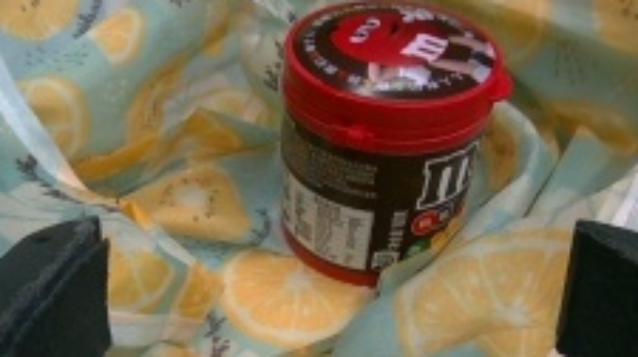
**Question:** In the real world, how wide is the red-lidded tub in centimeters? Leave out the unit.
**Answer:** 5.7

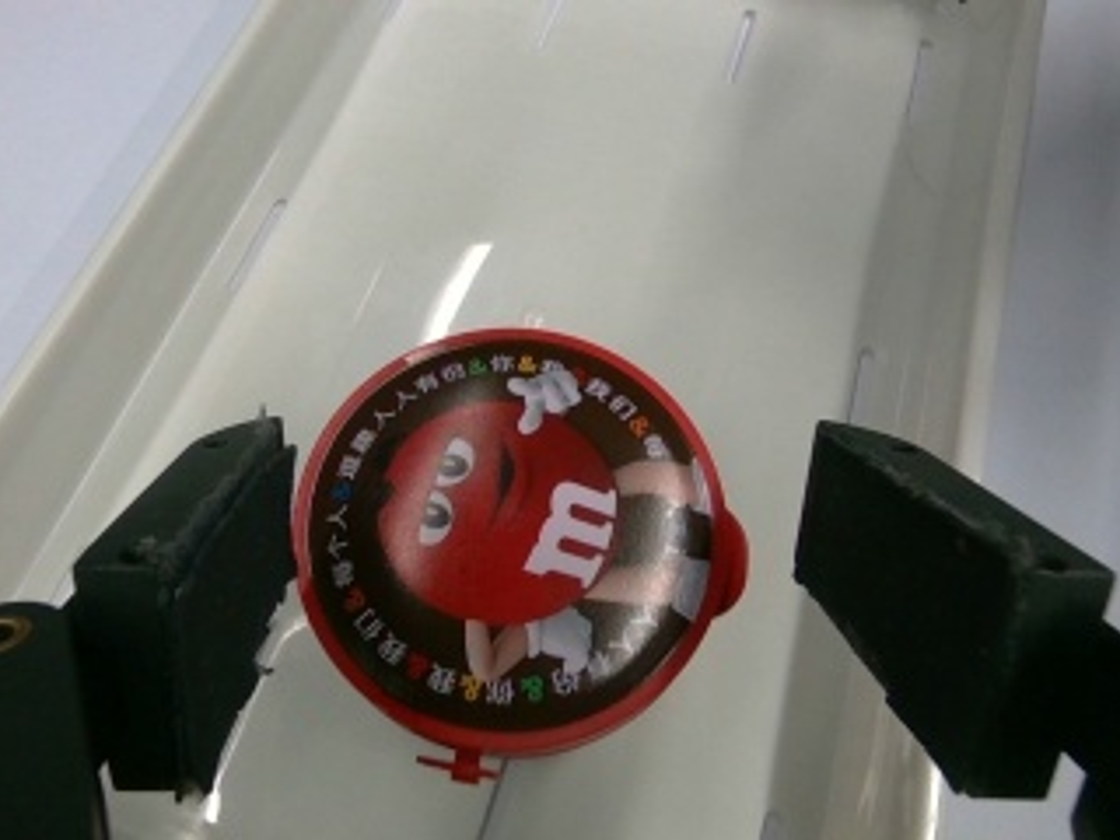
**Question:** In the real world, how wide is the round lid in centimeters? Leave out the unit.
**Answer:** 6.3

